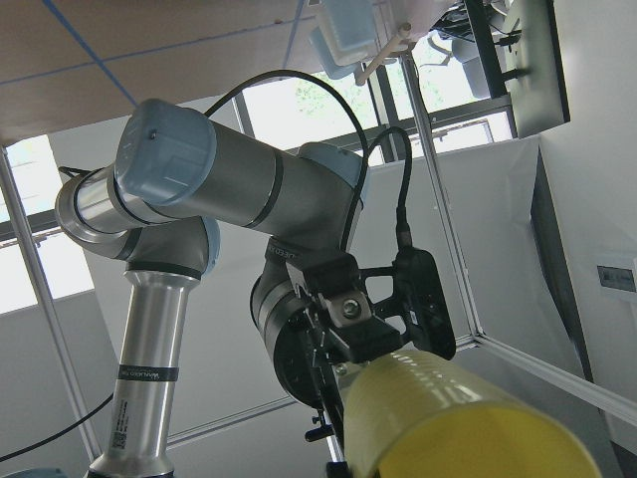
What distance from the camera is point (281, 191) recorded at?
0.37 m

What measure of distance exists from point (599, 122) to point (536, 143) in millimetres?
543

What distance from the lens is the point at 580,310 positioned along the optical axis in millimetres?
2906

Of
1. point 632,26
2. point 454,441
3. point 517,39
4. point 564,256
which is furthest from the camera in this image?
point 564,256

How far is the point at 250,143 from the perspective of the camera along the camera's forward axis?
1.186 ft

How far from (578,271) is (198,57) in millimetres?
2664

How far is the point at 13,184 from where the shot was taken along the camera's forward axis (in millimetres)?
1204

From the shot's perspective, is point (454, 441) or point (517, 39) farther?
point (517, 39)

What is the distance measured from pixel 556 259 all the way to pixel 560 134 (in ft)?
2.60

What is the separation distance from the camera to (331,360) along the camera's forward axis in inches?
9.21

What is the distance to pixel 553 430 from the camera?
139 mm

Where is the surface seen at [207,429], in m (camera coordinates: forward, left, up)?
(1.259, 0.303, -0.512)

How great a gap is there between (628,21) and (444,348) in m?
2.34

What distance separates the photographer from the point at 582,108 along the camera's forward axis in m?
2.41

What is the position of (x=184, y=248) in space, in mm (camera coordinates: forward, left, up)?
(566, 164, -8)

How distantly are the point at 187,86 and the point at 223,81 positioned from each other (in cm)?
9.5

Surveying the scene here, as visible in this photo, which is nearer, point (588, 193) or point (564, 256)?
point (588, 193)

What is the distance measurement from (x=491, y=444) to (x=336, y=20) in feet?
2.11

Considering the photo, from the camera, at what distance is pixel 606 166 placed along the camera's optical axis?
2.37m

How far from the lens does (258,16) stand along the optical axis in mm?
876

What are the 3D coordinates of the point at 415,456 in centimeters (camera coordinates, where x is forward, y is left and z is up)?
(17.3, -3.6, -8.1)

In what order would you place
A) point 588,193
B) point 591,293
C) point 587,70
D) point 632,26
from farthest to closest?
1. point 591,293
2. point 588,193
3. point 587,70
4. point 632,26

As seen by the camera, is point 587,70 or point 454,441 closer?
point 454,441
